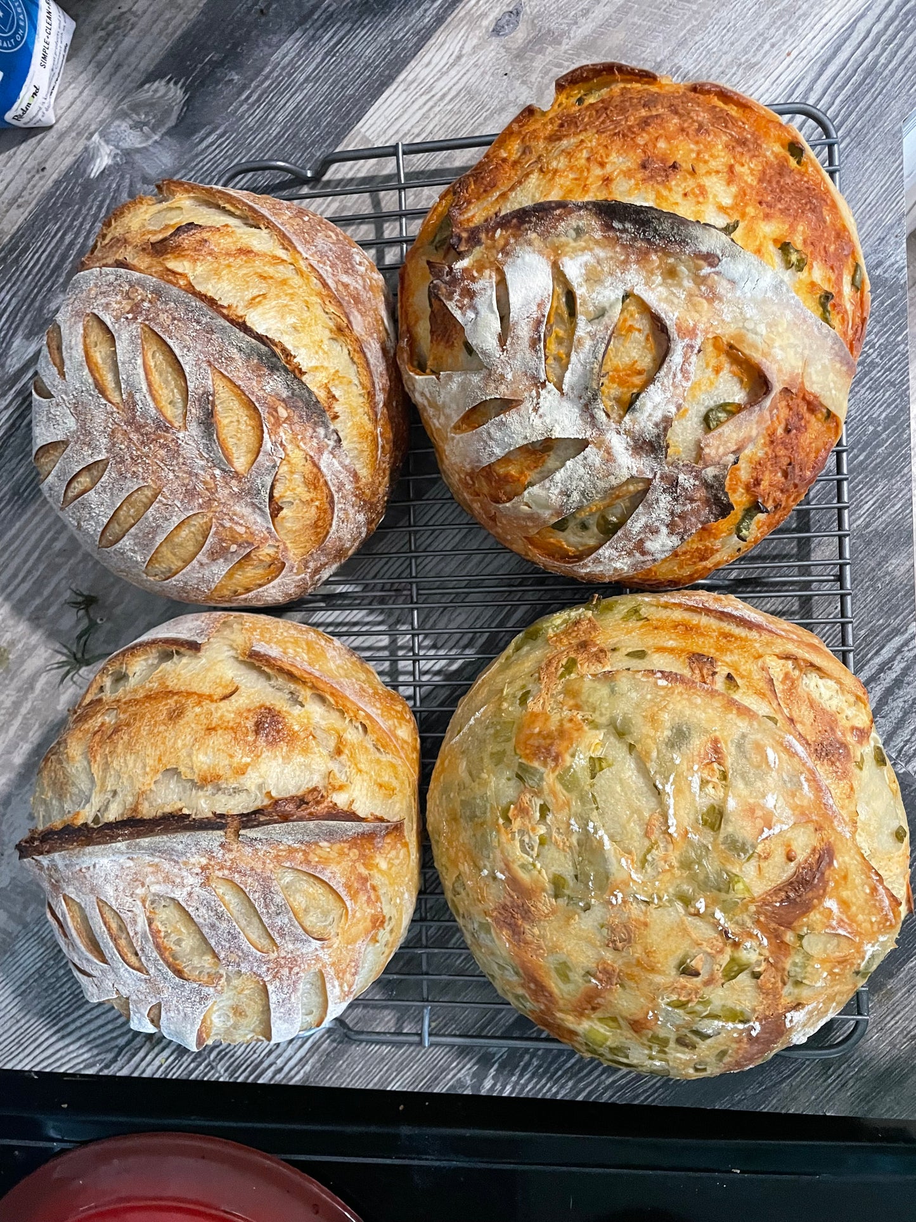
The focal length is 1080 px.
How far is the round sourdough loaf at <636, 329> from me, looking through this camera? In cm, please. 42.9 cm.
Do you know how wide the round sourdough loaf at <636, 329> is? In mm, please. 202 mm.
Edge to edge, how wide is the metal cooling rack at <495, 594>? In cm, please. 29.9 cm.
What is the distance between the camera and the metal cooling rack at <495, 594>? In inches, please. 22.6 in.
